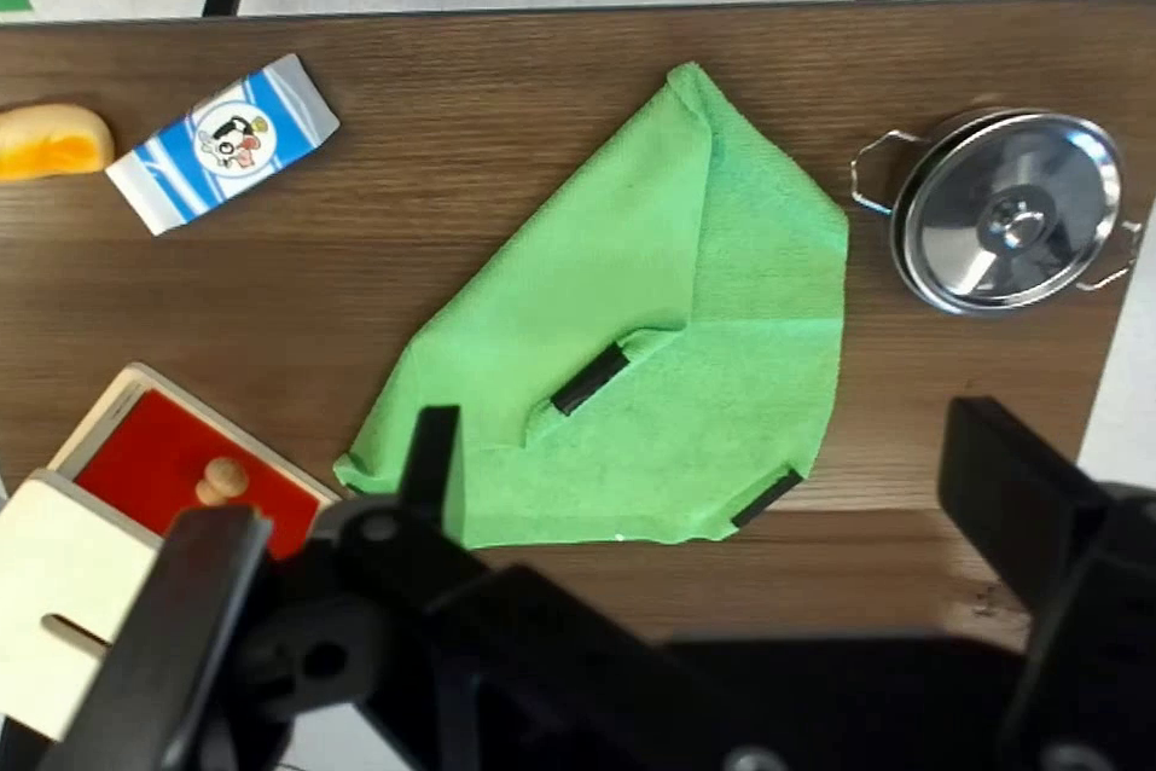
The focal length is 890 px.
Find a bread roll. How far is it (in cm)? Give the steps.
Pixel: (10, 144)
Edges: (2, 111), (10, 182)
Size in pixels = sqrt((10 - 2)^2 + (182 - 111)^2) = 71 px
Real size: about 3.3 cm
Distance = focal length * real size / size in pixels = 890 * 3.3 / 71 = 41.4 cm
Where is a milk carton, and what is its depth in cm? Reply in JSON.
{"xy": [225, 144], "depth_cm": 39.4}
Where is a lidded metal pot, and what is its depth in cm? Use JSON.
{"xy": [1016, 216], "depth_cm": 41.0}
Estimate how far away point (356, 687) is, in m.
0.115
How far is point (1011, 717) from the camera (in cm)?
8.2
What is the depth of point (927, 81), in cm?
41.0
